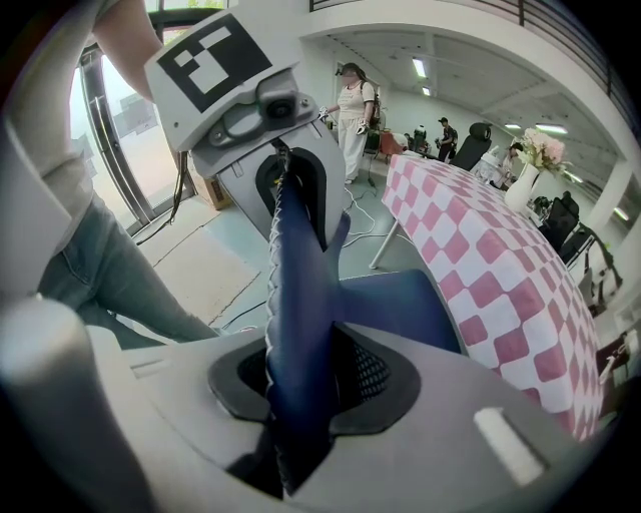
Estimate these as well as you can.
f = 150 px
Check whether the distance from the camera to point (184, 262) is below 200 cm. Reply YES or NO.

YES

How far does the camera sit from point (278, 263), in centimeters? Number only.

9

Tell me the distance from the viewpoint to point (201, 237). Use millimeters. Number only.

1237

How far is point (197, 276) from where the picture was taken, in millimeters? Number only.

966

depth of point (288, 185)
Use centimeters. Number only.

12

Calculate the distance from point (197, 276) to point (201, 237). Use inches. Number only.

18

